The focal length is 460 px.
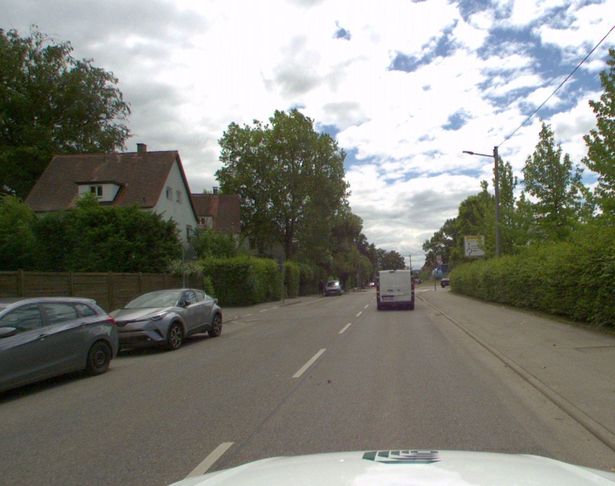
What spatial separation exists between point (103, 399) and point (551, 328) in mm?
9781

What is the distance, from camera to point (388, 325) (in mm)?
14350

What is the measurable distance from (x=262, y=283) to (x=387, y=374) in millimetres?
26529

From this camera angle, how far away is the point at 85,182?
36208 millimetres

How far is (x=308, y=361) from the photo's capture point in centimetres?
852

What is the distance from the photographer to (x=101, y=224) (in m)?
22.0

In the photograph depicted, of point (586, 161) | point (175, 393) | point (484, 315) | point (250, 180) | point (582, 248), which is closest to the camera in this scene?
point (175, 393)

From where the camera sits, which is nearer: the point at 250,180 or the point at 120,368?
the point at 120,368

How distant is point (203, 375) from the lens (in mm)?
8055

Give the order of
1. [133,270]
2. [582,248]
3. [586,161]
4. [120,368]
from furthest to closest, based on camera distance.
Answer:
[133,270] > [586,161] > [582,248] > [120,368]

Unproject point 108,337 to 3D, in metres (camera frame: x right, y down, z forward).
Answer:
(-3.66, 1.81, 9.60)

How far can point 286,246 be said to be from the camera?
6262 centimetres

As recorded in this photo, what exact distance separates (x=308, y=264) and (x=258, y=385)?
143 feet

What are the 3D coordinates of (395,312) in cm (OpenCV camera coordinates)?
(382, 292, 1927)

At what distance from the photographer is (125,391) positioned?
7433mm

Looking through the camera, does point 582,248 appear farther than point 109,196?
No

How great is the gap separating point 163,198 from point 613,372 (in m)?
34.9

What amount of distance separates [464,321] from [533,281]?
152 inches

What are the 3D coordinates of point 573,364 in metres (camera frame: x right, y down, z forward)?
(4.24, 1.89, 6.64)

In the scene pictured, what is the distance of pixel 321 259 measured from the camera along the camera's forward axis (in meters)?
62.9

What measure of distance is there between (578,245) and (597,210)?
9.59ft

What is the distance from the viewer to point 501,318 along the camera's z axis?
1405 centimetres

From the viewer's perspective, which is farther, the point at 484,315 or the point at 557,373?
the point at 484,315
